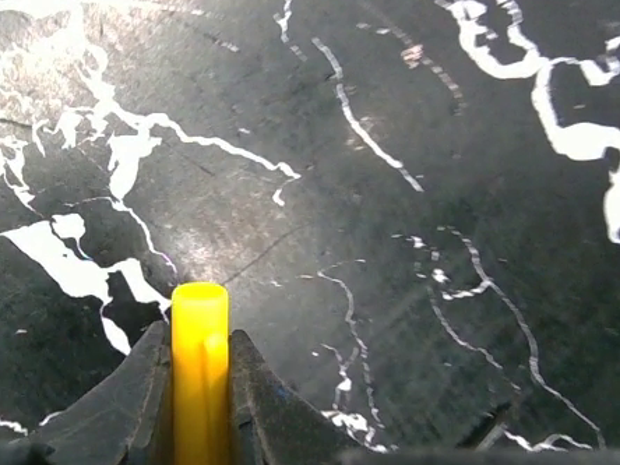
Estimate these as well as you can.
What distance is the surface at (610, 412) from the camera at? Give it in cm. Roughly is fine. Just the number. 23
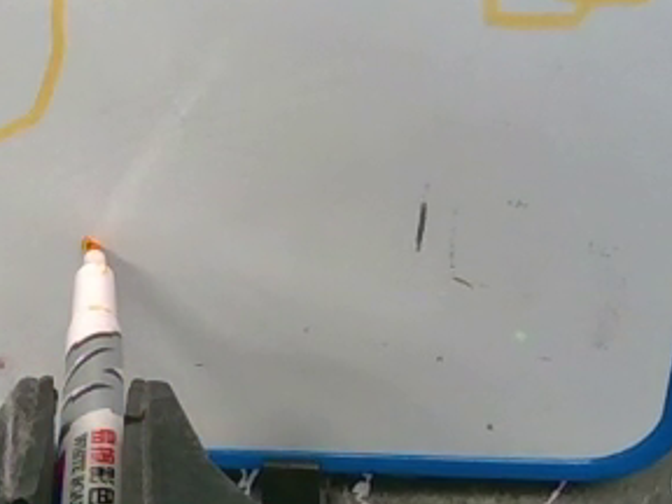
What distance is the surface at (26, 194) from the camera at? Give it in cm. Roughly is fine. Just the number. 20
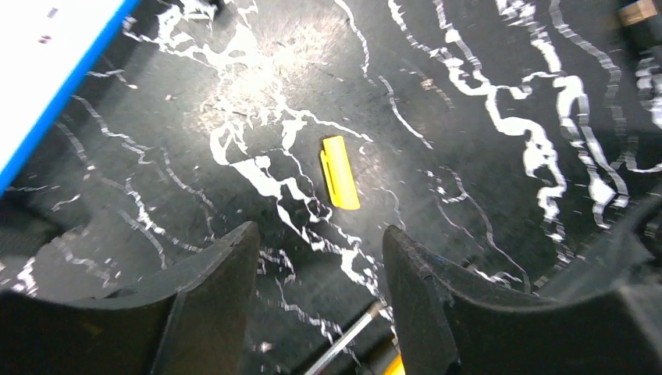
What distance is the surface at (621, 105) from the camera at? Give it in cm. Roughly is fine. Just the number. 23
